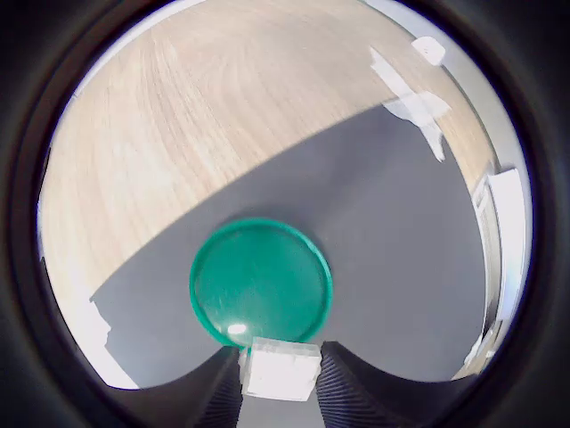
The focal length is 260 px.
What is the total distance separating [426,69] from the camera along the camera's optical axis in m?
0.18

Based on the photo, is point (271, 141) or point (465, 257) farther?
point (465, 257)

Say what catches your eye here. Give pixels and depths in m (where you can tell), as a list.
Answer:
- lid (260, 282): 0.146 m
- terminal (280, 367)

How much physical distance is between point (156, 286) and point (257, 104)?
0.14 meters

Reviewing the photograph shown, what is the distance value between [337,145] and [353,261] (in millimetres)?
77

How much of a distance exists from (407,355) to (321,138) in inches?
7.70

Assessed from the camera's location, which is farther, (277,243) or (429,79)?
(429,79)

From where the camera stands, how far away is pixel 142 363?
0.13 m

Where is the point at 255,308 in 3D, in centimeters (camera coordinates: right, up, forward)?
(-2.0, -5.3, 14.5)

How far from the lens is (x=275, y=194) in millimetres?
153

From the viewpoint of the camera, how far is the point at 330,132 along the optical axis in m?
0.16

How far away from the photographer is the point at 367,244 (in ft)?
0.52

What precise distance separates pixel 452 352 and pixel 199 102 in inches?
14.56

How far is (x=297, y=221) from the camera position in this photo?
15.3 centimetres

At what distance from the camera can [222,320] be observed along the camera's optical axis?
5.57 inches

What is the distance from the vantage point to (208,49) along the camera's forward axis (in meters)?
0.15

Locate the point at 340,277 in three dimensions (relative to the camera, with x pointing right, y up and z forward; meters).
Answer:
(0.034, -0.036, 0.156)
